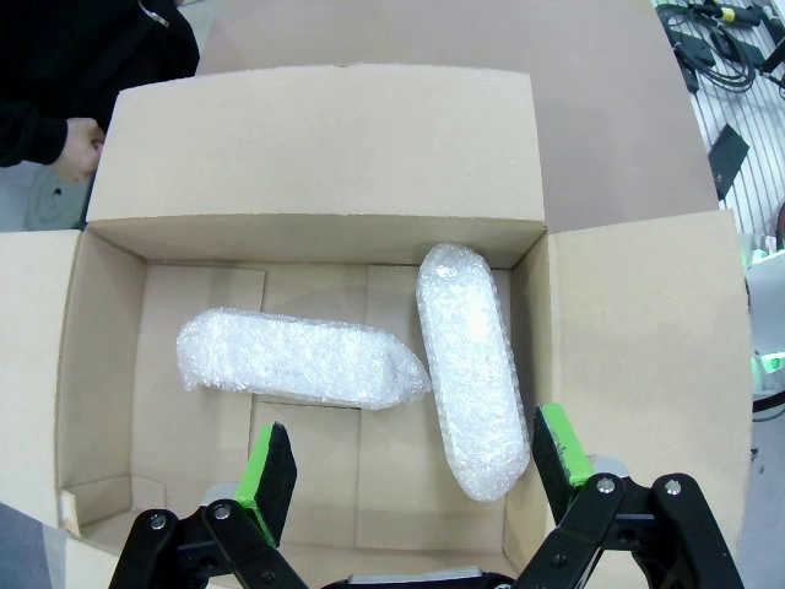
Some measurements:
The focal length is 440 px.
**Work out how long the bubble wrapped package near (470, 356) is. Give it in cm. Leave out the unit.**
18.0

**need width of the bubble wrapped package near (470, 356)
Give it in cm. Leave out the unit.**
5.6

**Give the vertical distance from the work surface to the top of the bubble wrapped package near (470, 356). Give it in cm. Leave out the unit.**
8.2

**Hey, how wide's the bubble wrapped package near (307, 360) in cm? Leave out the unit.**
5.4

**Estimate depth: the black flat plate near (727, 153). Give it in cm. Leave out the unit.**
54.8

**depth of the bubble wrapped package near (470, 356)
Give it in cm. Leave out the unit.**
28.7

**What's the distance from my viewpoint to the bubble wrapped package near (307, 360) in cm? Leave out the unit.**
28.8

